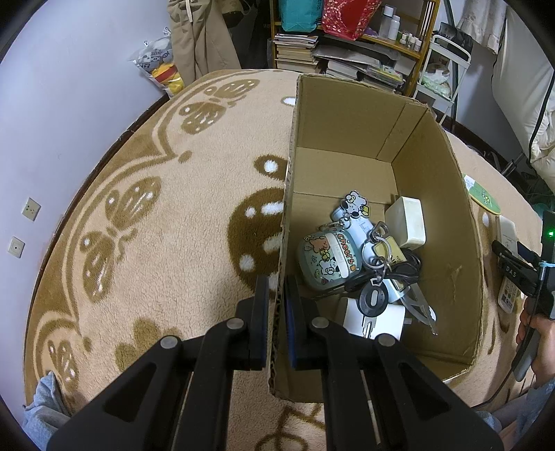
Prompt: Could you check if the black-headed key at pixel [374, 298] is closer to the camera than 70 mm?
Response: no

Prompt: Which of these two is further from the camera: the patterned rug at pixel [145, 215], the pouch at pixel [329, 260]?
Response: the patterned rug

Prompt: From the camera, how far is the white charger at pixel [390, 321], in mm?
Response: 155 mm

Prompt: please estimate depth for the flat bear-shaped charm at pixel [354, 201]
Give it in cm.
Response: 20.0 cm

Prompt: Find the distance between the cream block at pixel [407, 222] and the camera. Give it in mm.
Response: 177 mm

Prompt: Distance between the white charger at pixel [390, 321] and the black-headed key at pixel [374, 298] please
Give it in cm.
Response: 3.0 cm

